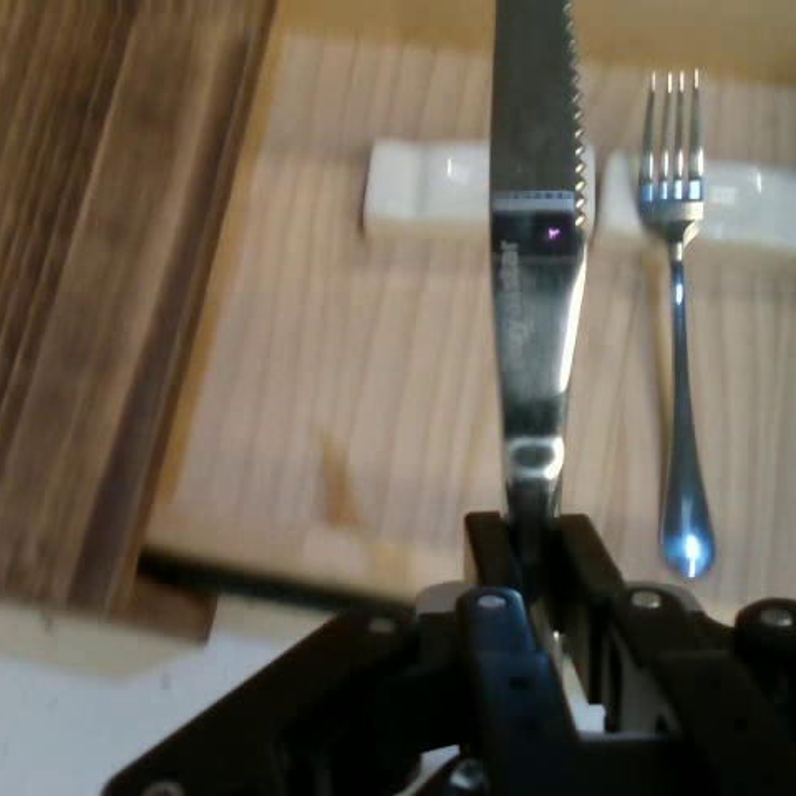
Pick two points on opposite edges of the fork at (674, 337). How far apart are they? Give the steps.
Physical size ≈ 24.0 cm
Opposite edges: (668, 74), (681, 575)
Apparent size = sqrt((681 - 668)^2 + (575 - 74)^2) = 501 px
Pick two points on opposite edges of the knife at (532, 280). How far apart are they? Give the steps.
Physical size ≈ 1.5 cm
Opposite edges: (491, 280), (584, 280)
Apparent size = 584 - 491 = 93 px
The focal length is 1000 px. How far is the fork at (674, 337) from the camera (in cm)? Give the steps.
Depth = focal length * physical size / apparent size = 1000 * 24.0 / 501 = 47.9 cm
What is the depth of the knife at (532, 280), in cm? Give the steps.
Depth = focal length * physical size / apparent size = 1000 * 1.5 / 93 = 16.1 cm
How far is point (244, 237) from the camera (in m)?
0.486
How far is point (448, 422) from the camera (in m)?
0.450
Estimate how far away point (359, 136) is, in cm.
49.8
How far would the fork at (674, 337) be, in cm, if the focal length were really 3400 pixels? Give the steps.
Depth = focal length * physical size / apparent size = 3400 * 24.0 / 501 = 162.9 cm
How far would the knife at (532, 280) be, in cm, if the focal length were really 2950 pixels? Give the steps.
Depth = focal length * physical size / apparent size = 2950 * 1.5 / 93 = 47.6 cm
